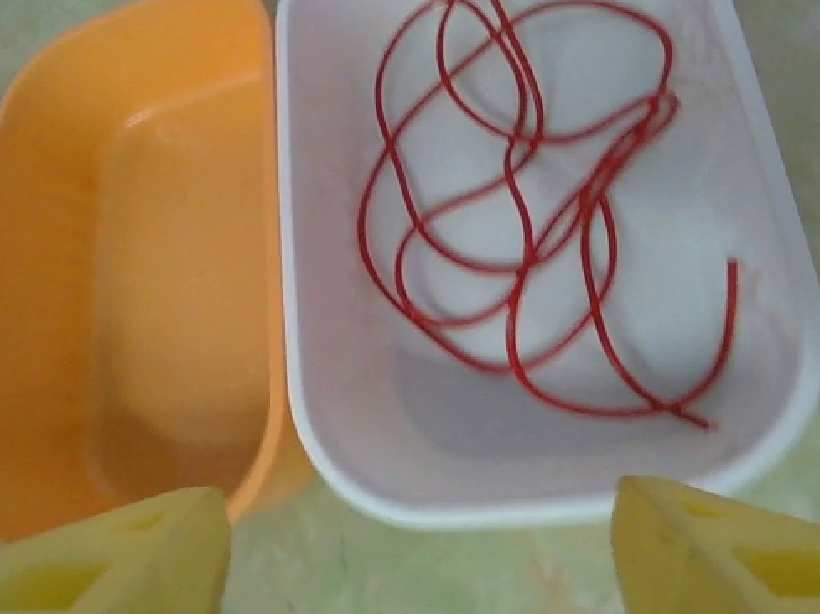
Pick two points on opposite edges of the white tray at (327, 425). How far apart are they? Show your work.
True size ≈ 16.6 cm
Edge pixels: (281, 201), (785, 176)
Size in pixels = √((785 - 281)² + (201 - 176)²) = 505 px
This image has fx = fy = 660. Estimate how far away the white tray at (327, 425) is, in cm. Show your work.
Distance from the camera = focal length · true size / size in pixels = 660 · 16.6 / 505 = 21.7 cm
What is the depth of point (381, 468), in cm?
22.3
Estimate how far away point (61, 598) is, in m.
0.07
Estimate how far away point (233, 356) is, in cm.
30.9
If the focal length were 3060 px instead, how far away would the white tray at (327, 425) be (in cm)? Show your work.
Distance from the camera = focal length · true size / size in pixels = 3060 · 16.6 / 505 = 100.6 cm
